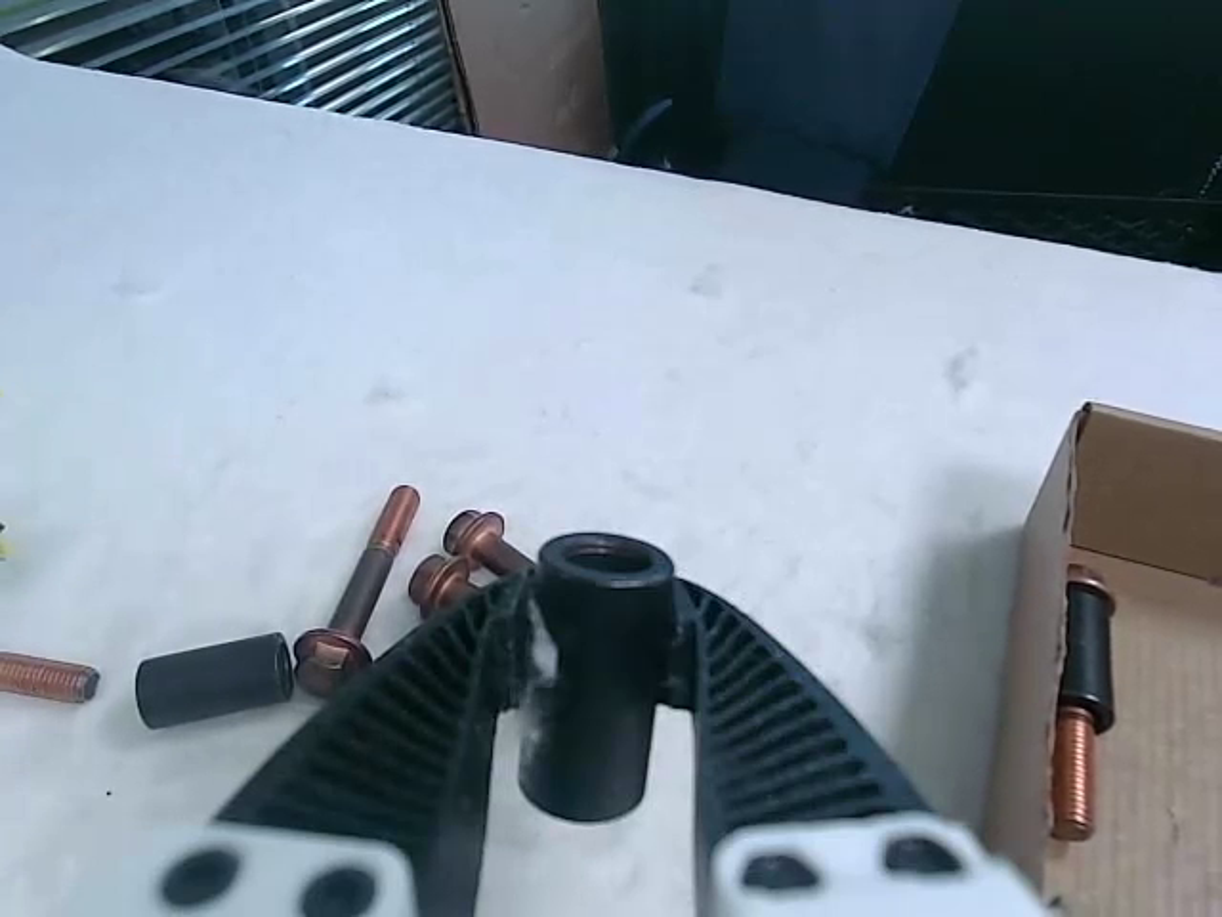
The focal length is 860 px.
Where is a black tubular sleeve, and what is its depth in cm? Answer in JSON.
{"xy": [592, 736], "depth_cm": 12.9}
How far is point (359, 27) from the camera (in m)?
1.175
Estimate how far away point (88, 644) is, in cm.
23.7
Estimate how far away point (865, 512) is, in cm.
27.7
